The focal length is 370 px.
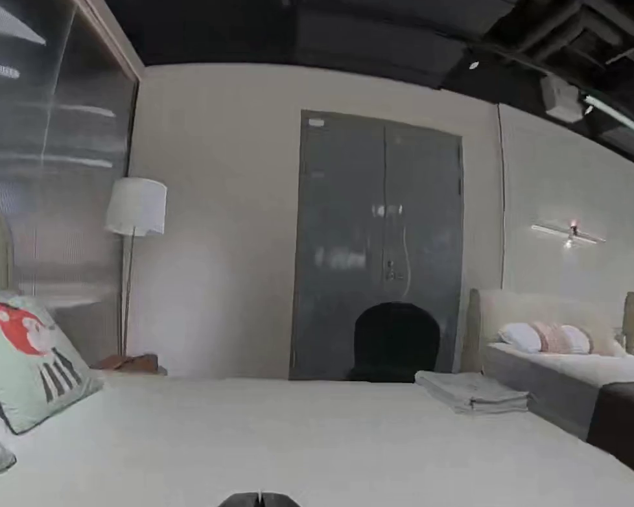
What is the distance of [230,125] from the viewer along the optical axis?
9.537ft

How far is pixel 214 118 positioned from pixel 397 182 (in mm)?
1573

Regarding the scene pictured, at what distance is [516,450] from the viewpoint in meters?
0.741

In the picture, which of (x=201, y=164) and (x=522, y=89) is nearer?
(x=201, y=164)

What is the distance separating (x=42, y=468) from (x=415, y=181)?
10.273 feet

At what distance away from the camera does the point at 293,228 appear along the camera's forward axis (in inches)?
114.39

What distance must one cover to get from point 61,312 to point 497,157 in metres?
3.700

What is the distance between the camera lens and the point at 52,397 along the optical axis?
712mm

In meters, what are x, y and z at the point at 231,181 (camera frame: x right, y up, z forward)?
(-0.653, 0.582, 2.862)

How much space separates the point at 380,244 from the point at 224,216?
1.261 metres

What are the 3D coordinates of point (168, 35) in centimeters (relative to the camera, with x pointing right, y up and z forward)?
(-125.5, 210.8, 294.1)

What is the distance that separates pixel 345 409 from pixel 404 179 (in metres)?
2.450

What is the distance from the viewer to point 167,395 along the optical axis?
38.64 inches

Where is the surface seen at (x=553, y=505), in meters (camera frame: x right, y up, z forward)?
(0.463, -0.422, 0.484)

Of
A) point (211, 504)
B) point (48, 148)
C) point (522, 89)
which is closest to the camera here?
point (211, 504)

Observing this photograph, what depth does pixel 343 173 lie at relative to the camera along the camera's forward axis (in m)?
3.012

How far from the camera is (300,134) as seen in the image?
9.799ft

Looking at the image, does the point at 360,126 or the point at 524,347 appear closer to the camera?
the point at 524,347

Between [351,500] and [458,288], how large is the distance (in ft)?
9.342

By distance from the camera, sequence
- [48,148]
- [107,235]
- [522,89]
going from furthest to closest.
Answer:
[522,89], [107,235], [48,148]

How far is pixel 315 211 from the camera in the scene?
295.0cm

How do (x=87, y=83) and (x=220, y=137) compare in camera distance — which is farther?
(x=220, y=137)

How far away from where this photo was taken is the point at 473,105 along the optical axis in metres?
3.283
